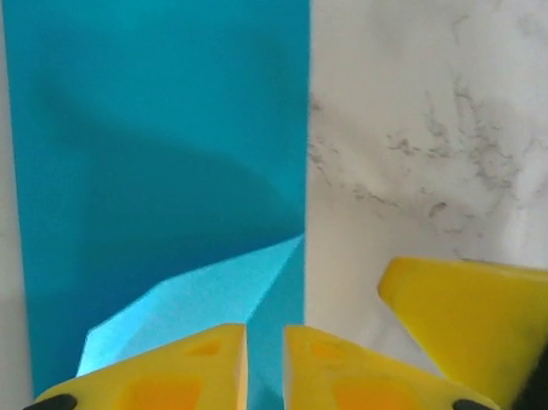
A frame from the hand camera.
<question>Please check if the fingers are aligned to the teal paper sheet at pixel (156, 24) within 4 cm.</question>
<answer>No.</answer>
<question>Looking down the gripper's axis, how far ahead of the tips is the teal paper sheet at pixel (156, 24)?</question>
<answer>7.1 cm.</answer>
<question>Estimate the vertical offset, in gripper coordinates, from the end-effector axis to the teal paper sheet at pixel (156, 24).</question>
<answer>5.1 cm up.</answer>
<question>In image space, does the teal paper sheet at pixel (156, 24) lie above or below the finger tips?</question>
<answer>Above.</answer>
